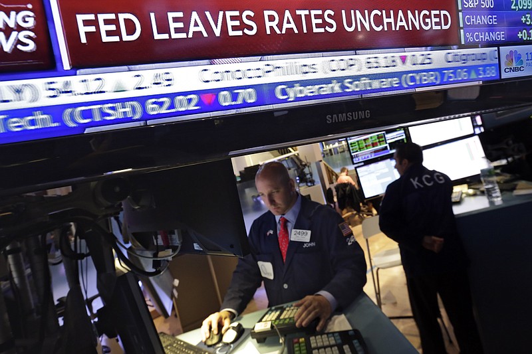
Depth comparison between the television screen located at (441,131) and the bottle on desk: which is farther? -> The television screen
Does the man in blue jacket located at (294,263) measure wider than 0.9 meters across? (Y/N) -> N
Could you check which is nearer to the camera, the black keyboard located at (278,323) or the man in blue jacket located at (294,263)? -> The black keyboard
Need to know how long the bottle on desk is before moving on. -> ~0.26 meters
